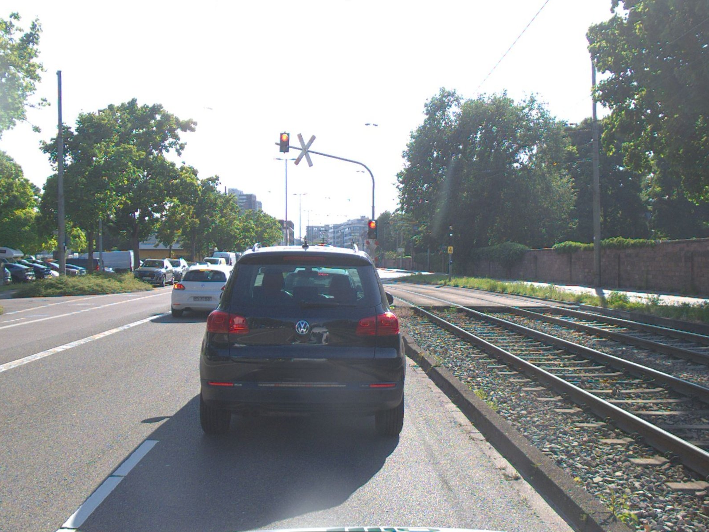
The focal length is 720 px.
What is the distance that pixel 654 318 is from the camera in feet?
59.4

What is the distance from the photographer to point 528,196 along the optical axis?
66.5 metres

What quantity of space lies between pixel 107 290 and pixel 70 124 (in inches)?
414

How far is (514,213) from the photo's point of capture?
69194mm

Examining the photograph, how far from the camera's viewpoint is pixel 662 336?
15399 millimetres

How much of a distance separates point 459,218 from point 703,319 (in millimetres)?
52105

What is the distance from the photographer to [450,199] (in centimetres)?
7170

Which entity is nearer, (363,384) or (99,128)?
(363,384)

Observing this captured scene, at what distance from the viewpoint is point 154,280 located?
44.8 meters

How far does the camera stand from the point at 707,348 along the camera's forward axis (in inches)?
530

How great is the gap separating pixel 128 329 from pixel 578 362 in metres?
9.49

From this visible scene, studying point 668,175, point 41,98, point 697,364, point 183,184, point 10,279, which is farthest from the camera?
point 183,184

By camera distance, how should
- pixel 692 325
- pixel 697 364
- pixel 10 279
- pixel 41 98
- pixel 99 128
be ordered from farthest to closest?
pixel 10 279
pixel 99 128
pixel 41 98
pixel 692 325
pixel 697 364

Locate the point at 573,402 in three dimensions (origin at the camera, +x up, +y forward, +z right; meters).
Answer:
(-1.50, 8.31, 2.53)

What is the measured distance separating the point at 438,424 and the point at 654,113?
21.9 metres

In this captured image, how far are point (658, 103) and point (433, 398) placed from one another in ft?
55.0

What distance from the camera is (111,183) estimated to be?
40.2 meters

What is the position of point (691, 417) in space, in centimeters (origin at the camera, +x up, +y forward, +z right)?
(-149, 744, 348)

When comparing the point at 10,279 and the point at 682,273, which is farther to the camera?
the point at 10,279

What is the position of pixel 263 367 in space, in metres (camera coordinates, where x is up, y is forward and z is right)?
(-0.77, 5.66, -0.72)

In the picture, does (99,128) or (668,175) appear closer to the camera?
(668,175)

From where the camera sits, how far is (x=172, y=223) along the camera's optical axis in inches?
2410

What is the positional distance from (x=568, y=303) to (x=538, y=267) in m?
24.4
